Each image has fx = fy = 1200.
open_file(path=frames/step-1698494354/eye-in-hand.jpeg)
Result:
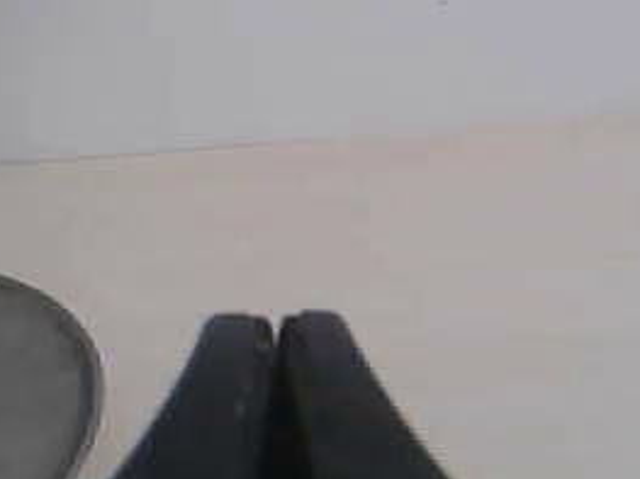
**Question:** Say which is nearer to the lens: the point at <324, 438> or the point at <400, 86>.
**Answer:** the point at <324, 438>

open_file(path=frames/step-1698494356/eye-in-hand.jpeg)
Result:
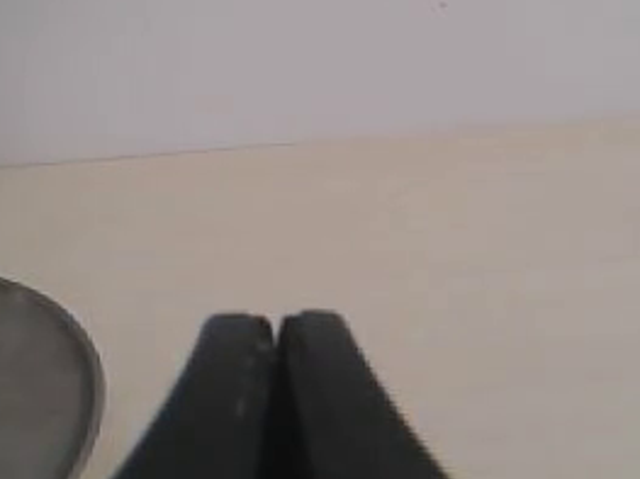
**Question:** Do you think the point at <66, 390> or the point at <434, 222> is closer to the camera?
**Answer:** the point at <66, 390>

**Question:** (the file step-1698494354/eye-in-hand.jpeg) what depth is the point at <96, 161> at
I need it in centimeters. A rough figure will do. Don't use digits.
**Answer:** seventy-one centimetres

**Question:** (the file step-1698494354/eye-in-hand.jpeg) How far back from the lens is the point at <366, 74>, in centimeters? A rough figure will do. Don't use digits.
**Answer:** sixty-eight centimetres

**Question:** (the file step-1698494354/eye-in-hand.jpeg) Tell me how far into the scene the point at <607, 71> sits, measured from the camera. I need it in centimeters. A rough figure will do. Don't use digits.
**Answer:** sixty-eight centimetres

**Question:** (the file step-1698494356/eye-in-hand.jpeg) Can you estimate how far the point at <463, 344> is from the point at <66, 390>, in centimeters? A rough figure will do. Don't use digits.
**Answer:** seventeen centimetres

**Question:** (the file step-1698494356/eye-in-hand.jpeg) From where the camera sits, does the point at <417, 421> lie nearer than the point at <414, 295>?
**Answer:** yes

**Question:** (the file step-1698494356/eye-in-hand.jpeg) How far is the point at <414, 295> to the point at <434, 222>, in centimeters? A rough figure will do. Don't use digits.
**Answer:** seven centimetres

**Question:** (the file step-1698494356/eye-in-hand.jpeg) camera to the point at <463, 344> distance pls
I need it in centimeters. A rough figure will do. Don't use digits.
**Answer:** fifty-two centimetres

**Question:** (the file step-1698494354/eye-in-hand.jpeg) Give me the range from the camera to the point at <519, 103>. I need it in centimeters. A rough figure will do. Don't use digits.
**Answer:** sixty-nine centimetres

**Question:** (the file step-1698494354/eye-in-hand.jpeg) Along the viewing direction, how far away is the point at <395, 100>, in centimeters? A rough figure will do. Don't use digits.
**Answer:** sixty-nine centimetres

